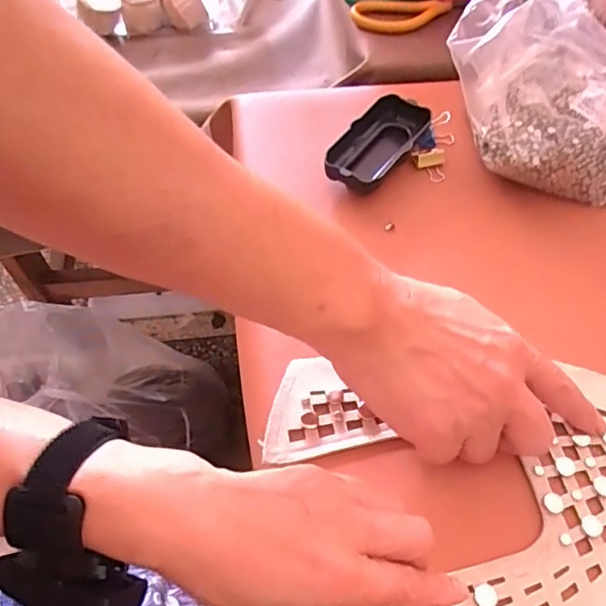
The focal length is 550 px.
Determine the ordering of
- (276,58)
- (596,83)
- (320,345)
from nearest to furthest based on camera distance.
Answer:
(320,345), (596,83), (276,58)

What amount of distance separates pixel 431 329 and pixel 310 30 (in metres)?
0.589

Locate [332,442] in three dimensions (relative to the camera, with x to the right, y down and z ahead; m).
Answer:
(0.018, 0.085, 0.333)

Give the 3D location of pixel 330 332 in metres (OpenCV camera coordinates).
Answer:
(0.013, 0.014, 0.269)

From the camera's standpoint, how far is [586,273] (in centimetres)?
41.6

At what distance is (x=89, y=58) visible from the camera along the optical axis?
0.193 metres

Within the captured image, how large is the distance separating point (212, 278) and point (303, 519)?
0.368 ft

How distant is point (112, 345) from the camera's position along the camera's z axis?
109.1 centimetres

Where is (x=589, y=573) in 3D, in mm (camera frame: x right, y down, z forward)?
(156, 147, 291)

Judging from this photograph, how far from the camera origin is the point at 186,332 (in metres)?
1.314

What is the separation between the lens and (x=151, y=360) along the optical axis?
1081 millimetres

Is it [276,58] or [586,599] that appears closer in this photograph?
[586,599]

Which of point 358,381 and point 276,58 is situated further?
point 276,58

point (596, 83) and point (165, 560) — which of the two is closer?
point (165, 560)

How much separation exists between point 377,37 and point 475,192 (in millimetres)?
247

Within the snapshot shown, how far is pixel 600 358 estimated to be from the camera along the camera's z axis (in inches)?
14.75

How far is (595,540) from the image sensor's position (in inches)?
11.77

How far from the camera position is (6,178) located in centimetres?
19.8

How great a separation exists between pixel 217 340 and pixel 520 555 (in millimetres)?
1049

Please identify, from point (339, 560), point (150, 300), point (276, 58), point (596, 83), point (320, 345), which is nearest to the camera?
point (339, 560)

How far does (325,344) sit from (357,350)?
0.056 ft

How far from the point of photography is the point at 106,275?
1156 mm

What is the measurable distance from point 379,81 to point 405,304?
37.4cm
